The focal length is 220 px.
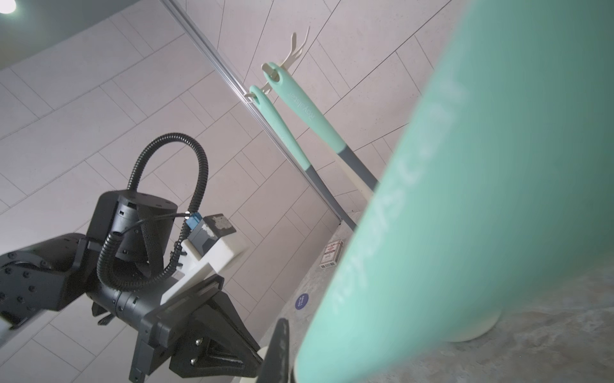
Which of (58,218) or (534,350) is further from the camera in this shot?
(58,218)

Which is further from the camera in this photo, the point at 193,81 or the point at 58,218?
the point at 193,81

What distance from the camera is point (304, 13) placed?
0.467 m

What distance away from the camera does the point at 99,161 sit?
59.4cm

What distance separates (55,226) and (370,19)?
2.751 ft

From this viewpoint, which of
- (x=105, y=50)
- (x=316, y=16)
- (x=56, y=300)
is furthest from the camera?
(x=105, y=50)

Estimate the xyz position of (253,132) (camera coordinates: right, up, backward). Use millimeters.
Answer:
(-162, 238, -786)

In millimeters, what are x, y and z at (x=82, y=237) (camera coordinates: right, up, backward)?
(-252, -37, -252)

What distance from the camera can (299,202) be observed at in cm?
83.5

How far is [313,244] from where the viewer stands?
2.774 ft

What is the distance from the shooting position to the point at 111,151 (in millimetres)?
607

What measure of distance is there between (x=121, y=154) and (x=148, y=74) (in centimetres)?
25.3

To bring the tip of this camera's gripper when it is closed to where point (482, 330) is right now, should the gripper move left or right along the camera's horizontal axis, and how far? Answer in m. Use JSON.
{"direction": "right", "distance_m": 0.247}

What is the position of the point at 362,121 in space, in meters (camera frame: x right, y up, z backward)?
(0.164, 0.191, -0.541)

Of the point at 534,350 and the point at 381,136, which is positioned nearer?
the point at 534,350

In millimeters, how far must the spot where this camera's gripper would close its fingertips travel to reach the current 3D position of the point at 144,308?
215

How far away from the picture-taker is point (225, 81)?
0.765 meters

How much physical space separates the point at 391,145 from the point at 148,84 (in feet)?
2.408

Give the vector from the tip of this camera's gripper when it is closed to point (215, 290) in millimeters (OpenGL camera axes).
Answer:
(-98, -47, -161)

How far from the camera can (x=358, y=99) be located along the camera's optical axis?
0.509m

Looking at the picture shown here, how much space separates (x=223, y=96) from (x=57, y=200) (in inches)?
21.03

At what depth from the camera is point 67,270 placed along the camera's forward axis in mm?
223

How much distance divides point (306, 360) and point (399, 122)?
51.0 cm

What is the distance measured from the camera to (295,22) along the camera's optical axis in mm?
492

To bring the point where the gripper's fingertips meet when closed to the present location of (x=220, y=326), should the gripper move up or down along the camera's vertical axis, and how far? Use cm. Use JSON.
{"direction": "down", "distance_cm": 7.1}

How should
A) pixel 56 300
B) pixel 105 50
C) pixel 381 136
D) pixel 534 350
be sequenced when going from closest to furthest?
1. pixel 56 300
2. pixel 534 350
3. pixel 381 136
4. pixel 105 50

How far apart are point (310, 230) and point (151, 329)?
676 mm
